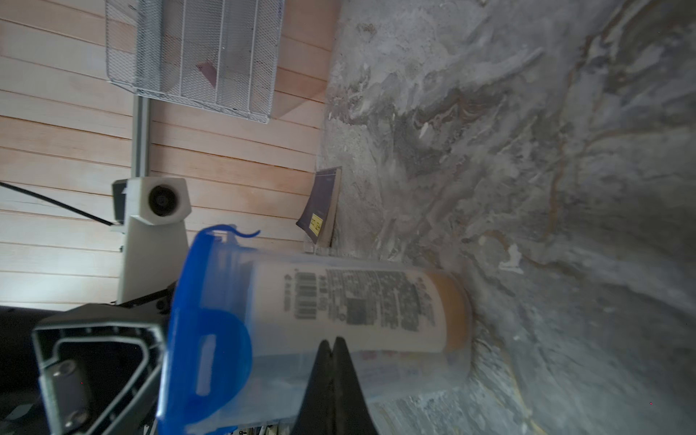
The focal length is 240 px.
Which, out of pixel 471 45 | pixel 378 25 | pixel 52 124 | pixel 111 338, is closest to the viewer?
pixel 111 338

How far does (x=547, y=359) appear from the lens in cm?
10.0

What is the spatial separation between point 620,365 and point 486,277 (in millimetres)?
54

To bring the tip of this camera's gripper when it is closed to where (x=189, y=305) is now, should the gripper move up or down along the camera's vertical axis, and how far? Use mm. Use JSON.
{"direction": "up", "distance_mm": 21}

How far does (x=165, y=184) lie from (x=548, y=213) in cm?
22.1

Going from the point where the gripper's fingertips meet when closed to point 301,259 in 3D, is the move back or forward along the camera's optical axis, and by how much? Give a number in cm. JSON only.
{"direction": "forward", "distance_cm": 2.8}

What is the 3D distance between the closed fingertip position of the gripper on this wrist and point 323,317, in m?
0.015

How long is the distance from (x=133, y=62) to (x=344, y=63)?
47.5 centimetres

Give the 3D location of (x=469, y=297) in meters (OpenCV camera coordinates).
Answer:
(0.078, 0.045, 0.140)

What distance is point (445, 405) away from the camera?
0.149 meters

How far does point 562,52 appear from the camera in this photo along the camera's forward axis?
0.105 metres

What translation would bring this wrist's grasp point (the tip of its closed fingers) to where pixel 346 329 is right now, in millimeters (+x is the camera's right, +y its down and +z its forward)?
(5, -3, 14)

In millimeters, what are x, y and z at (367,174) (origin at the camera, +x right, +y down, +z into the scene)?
(42, -48, 308)

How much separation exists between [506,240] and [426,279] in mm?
45

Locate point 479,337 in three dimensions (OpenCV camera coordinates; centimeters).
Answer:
(7.9, 6.2, 13.1)

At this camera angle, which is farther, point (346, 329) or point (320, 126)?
point (320, 126)

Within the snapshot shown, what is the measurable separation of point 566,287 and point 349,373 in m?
0.092

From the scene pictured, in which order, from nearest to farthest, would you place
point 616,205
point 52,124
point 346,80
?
1. point 616,205
2. point 346,80
3. point 52,124

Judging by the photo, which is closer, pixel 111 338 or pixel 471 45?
pixel 111 338

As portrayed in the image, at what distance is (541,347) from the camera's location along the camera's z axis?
0.336 feet

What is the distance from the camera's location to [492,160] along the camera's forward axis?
0.134 m

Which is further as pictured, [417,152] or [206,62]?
[206,62]

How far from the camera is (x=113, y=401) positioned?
0.322ft

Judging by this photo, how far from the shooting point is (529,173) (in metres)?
0.114

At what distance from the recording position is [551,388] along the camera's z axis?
97 mm

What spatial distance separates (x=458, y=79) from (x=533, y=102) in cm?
6.2

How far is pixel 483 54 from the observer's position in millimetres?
147
